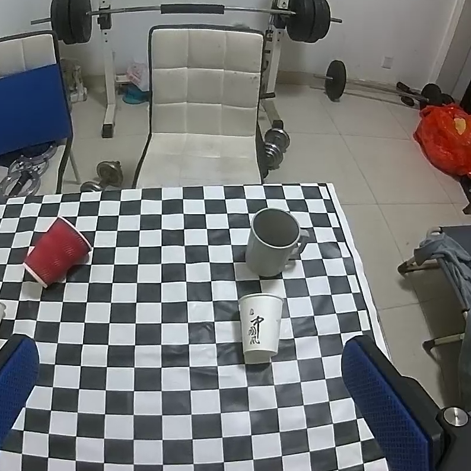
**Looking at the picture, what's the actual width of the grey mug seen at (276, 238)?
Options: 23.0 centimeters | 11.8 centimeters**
11.8 centimeters

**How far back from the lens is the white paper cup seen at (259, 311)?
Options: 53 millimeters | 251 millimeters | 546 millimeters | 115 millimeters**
546 millimeters

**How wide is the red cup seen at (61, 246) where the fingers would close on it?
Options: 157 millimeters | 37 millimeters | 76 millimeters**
76 millimeters

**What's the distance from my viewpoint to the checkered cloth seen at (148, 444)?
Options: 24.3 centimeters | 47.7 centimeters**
47.7 centimeters

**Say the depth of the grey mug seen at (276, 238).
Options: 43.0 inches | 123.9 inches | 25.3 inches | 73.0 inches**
25.3 inches

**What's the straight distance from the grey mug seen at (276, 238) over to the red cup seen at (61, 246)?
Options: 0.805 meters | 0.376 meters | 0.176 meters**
0.376 meters

